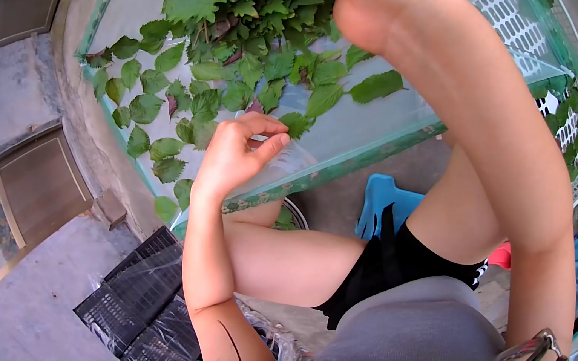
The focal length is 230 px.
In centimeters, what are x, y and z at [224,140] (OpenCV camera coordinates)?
(-7.5, -4.6, 25.9)

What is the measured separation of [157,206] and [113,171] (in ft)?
4.787

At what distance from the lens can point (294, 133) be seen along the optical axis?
31.4 centimetres

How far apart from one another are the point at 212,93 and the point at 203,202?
28.8 cm

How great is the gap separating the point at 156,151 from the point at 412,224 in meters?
0.558

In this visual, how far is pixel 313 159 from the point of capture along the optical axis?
26.9cm

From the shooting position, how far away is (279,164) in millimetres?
302

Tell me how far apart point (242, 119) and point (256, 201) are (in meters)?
0.122

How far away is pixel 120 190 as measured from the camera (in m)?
1.514

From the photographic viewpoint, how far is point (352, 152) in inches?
9.13

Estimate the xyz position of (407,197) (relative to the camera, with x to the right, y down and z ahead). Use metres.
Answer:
(0.345, 0.050, 0.613)

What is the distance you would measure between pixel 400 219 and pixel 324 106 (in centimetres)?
38.4

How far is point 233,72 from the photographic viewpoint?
1.441 feet

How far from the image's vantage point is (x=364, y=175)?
76.0 centimetres

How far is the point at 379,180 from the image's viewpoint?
2.356 ft

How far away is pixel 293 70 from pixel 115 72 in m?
0.427

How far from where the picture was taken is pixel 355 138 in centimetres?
23.9

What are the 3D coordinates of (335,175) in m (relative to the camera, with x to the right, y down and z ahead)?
(0.053, -0.006, 0.259)
